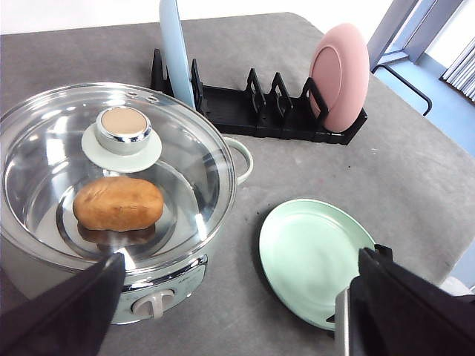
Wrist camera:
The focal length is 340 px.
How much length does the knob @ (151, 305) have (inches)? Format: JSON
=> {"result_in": 1.5}
